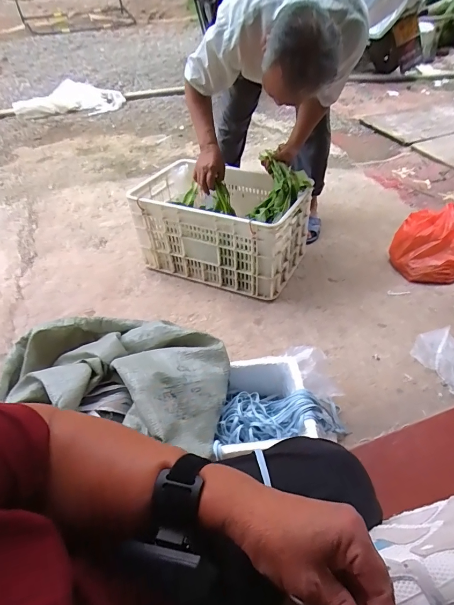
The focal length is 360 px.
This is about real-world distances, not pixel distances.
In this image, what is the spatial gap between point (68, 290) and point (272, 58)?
3.370ft

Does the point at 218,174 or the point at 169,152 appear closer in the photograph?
the point at 218,174

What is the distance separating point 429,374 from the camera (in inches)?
38.18

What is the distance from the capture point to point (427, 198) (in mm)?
1698

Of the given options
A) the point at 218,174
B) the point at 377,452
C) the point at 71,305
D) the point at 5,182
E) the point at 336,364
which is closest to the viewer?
the point at 377,452

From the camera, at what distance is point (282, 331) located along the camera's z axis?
46.15 inches

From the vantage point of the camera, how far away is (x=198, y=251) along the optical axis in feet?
4.334

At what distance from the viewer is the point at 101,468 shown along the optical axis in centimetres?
28.4

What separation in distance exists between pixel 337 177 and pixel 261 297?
101.5 cm

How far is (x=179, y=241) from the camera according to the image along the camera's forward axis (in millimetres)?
1342

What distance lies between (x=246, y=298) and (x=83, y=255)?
0.813 m

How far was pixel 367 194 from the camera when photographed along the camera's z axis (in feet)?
6.005

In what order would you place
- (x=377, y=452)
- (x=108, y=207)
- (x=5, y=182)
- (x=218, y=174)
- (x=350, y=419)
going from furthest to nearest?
(x=5, y=182)
(x=108, y=207)
(x=218, y=174)
(x=350, y=419)
(x=377, y=452)

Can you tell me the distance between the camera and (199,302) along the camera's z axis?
1322 millimetres

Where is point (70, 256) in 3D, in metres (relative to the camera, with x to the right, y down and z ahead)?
(-0.695, -0.200, 1.657)

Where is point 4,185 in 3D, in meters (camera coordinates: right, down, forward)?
(-1.373, -0.711, 2.363)

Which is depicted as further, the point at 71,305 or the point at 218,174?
the point at 71,305

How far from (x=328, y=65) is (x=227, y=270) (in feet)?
2.174

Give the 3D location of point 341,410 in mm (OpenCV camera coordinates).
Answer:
(303, 287, 904)

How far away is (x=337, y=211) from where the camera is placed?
173.9cm

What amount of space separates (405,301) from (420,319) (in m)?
0.104

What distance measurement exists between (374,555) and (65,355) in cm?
85.5

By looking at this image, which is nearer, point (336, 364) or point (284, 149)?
point (336, 364)
